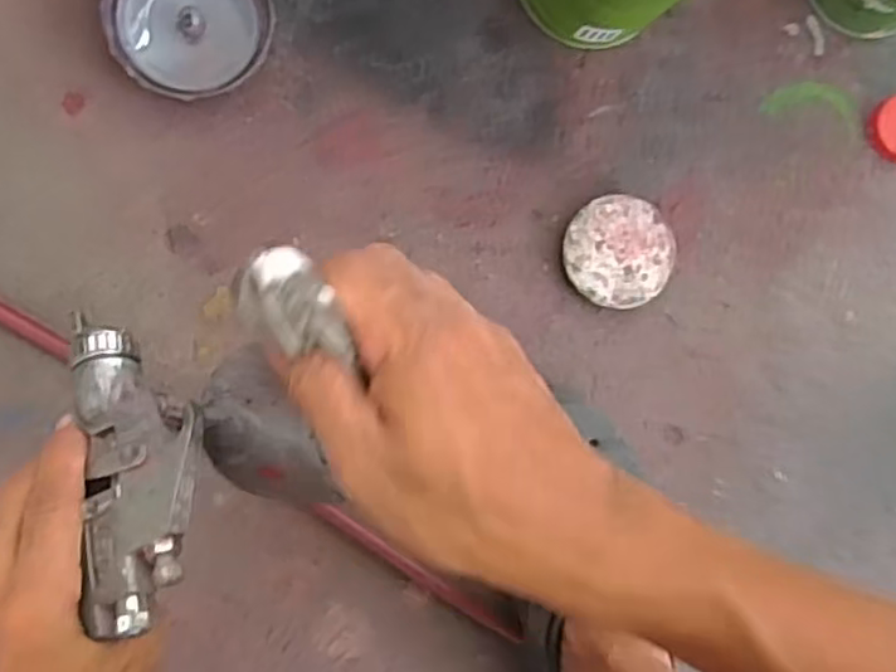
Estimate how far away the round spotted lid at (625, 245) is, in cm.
56.2
